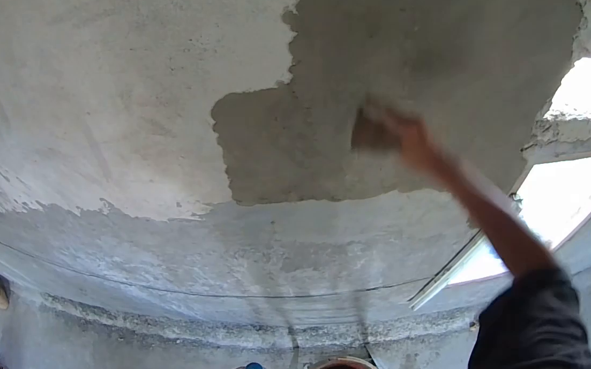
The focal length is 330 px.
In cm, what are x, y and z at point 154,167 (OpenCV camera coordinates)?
(-34.3, -3.4, 75.4)

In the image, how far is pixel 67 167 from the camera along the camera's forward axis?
0.76 m

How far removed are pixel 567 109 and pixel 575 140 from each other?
0.390 feet

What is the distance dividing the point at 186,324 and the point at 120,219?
73.02 inches

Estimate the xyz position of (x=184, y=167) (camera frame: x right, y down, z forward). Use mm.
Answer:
(-266, -35, 761)

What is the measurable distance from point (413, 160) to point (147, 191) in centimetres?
70.0

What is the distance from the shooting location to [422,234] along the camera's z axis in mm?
1112

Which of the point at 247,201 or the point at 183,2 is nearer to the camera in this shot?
the point at 183,2

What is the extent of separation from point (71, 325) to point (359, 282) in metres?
2.57

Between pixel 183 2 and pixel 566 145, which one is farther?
pixel 566 145

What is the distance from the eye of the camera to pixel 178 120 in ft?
2.07

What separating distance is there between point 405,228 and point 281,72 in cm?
73.0

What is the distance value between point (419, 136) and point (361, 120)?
9.4 cm

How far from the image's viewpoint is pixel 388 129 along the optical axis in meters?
0.47

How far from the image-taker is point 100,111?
1.972ft

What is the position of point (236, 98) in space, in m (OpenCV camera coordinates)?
(-0.110, -0.157, 0.588)

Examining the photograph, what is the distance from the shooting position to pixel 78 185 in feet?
2.73

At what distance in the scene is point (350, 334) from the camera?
2.41m

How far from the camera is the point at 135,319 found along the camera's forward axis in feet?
8.00

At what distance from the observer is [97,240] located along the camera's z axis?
1.17 meters
